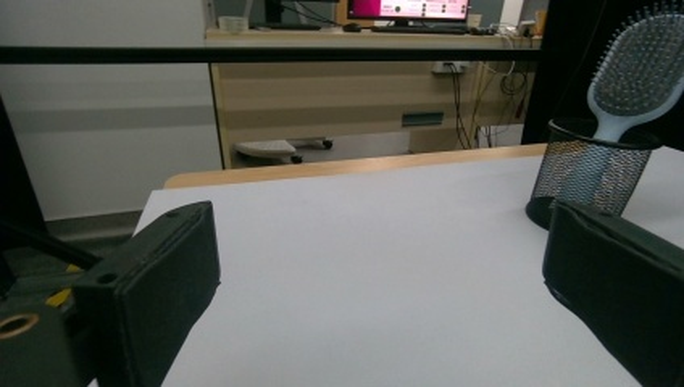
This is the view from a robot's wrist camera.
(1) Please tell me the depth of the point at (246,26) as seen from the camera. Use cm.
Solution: ~126.7 centimeters
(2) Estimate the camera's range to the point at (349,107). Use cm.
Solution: ~152.3 centimeters
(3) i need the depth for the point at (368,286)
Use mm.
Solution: ~270 millimeters
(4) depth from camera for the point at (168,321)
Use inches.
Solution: ~2.7 inches
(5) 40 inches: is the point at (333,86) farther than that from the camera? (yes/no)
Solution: Yes
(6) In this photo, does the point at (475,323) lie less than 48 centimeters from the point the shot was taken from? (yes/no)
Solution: Yes
